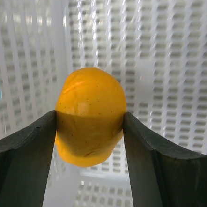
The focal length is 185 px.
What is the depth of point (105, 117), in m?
0.137
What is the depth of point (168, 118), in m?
0.212
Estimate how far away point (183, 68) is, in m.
0.194
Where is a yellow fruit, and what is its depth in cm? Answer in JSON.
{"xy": [90, 116], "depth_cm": 13.7}
